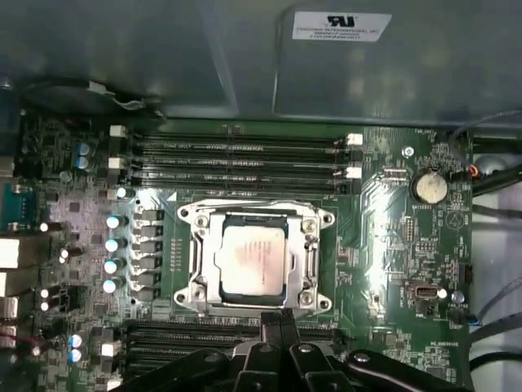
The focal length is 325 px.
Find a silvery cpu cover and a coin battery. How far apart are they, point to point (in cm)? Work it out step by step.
Silvery cpu cover: at (305, 263), depth ~ 20.6 cm
Coin battery: at (429, 187), depth ~ 20.8 cm
Offset across the image ~ 9.4 cm
Depth offset = 20.8 - 20.6 = 0.2 cm
Distance = sqrt(offset across the image**2 + depth offset**2) = sqrt(9.4**2 + 0.2**2) = 9.4 cm
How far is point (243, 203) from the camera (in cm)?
21.0
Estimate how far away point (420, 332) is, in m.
0.21
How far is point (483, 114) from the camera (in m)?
0.19
